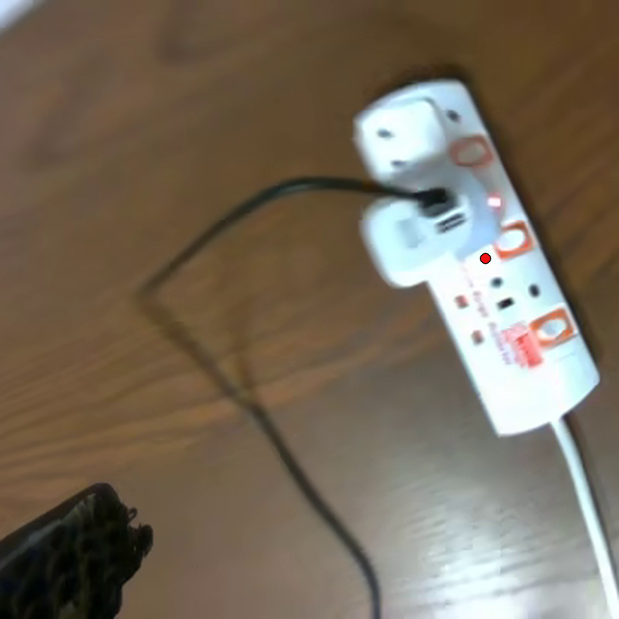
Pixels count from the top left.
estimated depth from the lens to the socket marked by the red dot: 0.32 meters
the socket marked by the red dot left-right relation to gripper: right
